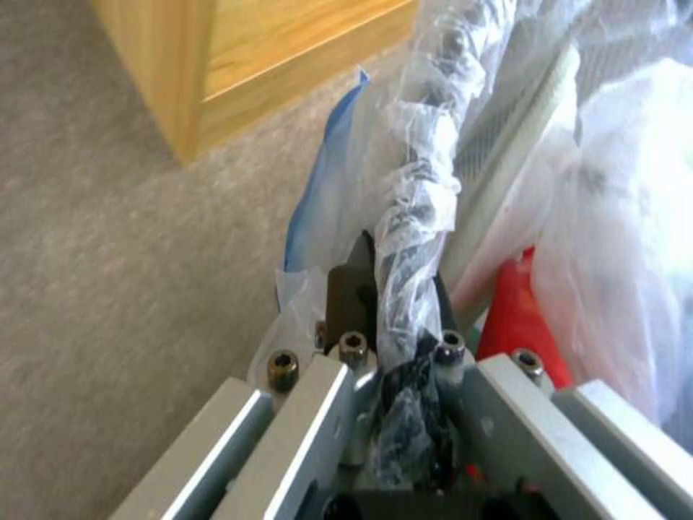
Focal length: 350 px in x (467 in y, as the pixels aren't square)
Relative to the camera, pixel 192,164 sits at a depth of 429 mm.
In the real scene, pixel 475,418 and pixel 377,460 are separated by 27 mm, point to point.
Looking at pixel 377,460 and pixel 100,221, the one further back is pixel 100,221.
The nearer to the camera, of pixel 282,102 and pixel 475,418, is pixel 475,418.
